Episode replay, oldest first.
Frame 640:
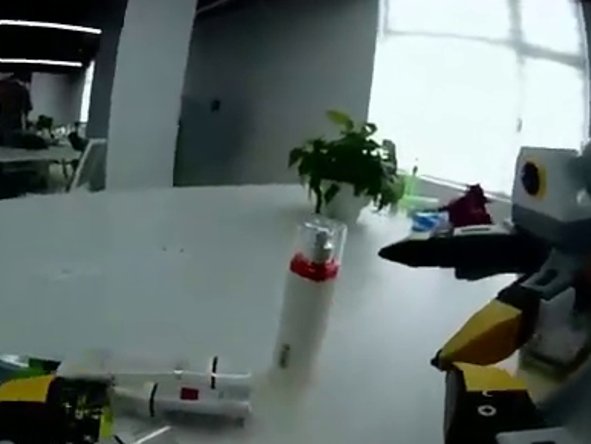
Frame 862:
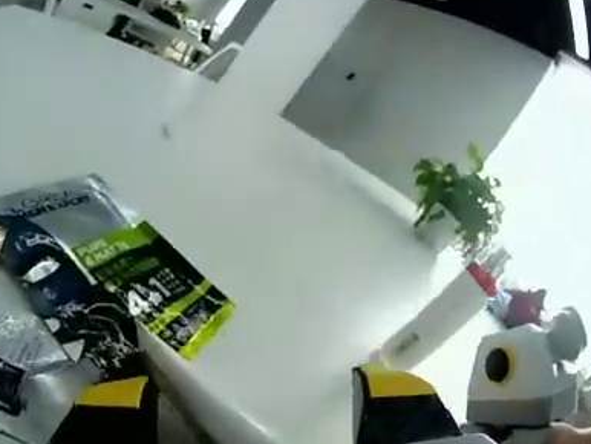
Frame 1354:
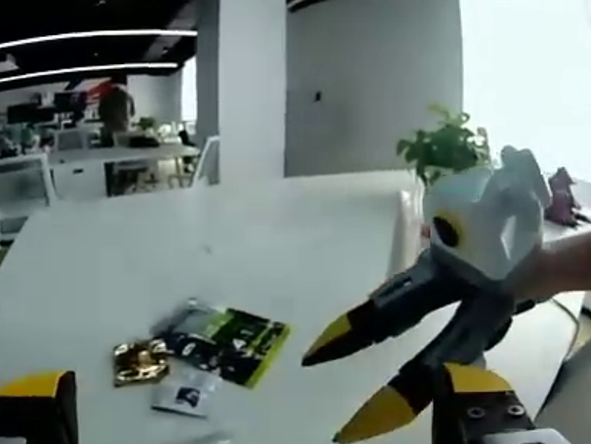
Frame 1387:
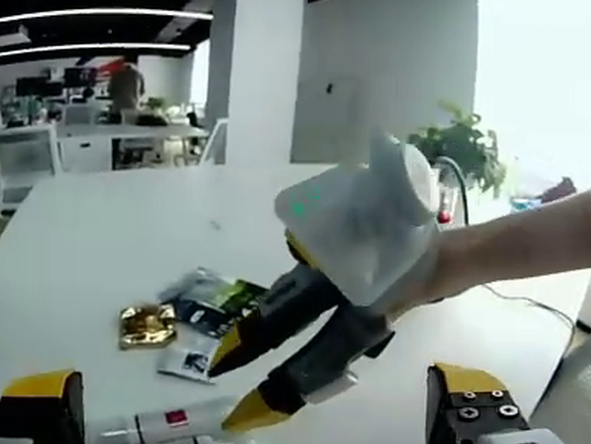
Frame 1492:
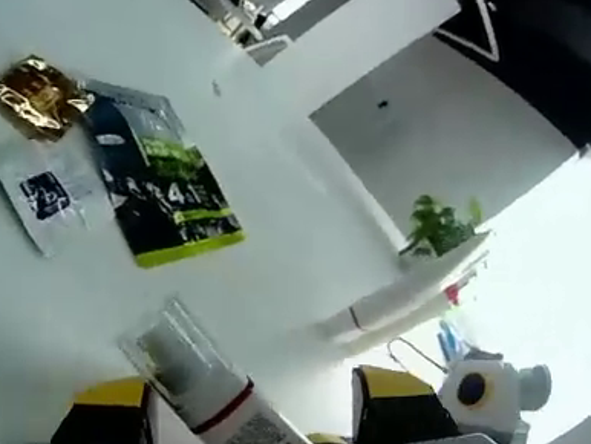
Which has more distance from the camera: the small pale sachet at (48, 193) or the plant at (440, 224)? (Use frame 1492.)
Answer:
plant
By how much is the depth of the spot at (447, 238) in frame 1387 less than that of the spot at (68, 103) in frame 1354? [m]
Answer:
3.523
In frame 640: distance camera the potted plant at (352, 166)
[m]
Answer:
0.978
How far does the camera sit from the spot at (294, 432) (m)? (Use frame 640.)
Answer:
0.240
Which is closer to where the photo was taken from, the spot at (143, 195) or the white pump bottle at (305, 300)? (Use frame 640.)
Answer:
white pump bottle at (305, 300)
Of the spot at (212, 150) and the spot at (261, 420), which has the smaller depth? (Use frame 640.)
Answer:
spot at (261, 420)
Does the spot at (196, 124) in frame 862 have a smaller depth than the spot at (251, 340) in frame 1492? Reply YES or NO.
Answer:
NO
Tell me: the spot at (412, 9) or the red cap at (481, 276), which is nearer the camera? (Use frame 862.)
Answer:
red cap at (481, 276)
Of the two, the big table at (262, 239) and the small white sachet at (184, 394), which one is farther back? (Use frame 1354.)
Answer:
big table
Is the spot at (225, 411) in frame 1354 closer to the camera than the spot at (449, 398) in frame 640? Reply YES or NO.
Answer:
NO
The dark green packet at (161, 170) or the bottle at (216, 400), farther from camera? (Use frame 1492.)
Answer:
dark green packet
